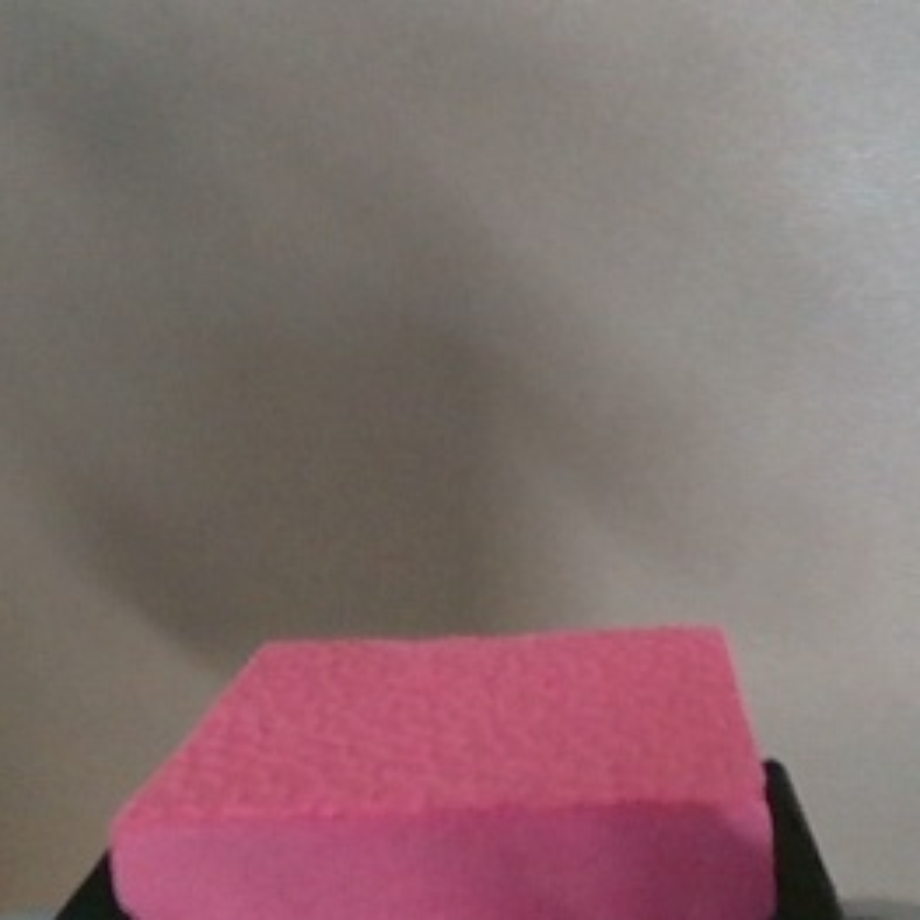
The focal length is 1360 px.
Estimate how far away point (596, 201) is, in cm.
24.8
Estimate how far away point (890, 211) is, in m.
0.24
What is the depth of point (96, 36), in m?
0.25
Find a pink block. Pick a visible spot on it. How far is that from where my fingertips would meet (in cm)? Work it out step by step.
Where the fingertips would meet: pixel (475, 813), depth ~ 16.4 cm
Pink block: pixel (442, 883), depth ~ 12.1 cm
Ahead = object depth - fingertip depth = 12.1 - 16.4 = -4.3 cm
Right of the fingertips ~ 0.0 cm
Down from the fingertips ~ -0.9 cm
Distance = sqrt(ahead**2 + right**2 + down**2) = sqrt((-4.3)**2 + 0.0**2 + (-0.9)**2) = 4.4 cm
